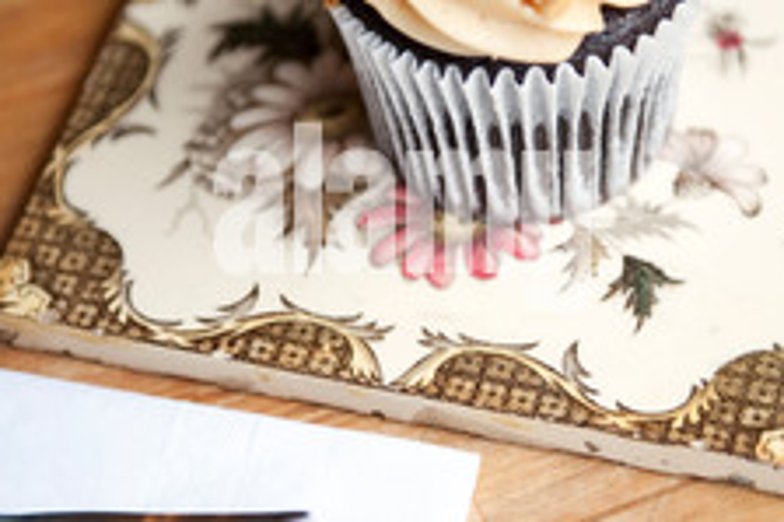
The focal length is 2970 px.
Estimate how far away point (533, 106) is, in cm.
52.5
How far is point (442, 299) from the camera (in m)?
0.54
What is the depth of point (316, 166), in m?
0.56
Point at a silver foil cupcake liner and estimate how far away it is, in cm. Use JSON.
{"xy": [526, 113], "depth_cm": 52.6}
